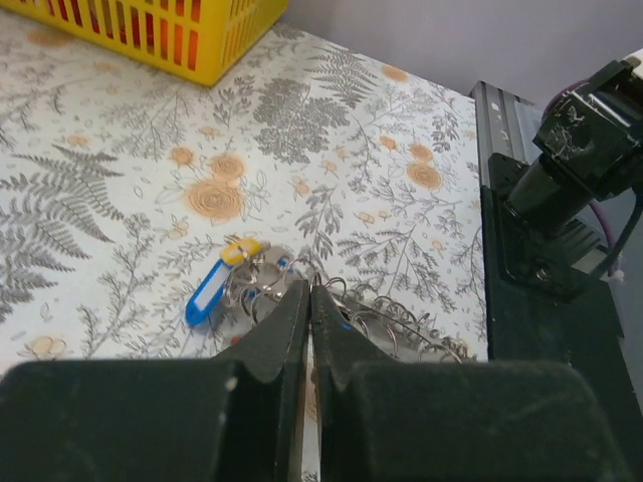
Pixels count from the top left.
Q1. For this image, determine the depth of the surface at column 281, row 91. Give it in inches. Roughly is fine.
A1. Roughly 17 in from the viewpoint.

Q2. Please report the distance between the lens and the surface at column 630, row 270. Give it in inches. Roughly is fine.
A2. Its depth is about 16 in.

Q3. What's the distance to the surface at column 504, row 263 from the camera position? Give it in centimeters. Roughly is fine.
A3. Close to 35 cm.

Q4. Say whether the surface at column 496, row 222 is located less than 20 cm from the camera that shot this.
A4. no

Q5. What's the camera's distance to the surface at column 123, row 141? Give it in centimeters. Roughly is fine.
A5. Estimated at 33 cm.

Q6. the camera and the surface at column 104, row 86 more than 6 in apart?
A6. yes

